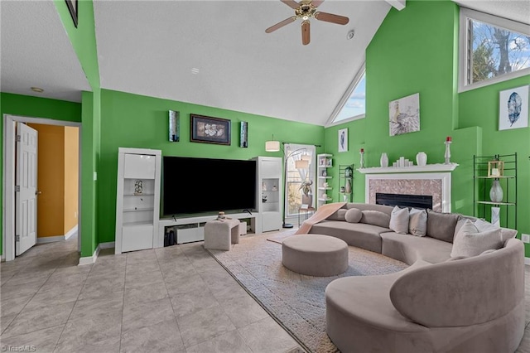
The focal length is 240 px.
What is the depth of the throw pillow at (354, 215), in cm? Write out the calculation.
Edges: (344, 215), (362, 215)
Physical size ≈ 33.6 cm
Size in the image = 362 - 344 = 18 px
Depth = focal length * physical size / size in the image = 240 * 33.6 / 18 = 448.0 cm
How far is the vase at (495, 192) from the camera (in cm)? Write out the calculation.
Edges: (496, 179), (496, 202)
Physical size ≈ 35.5 cm
Size in the image = 202 - 179 = 23 px
Depth = focal length * physical size / size in the image = 240 * 35.5 / 23 = 370.4 cm
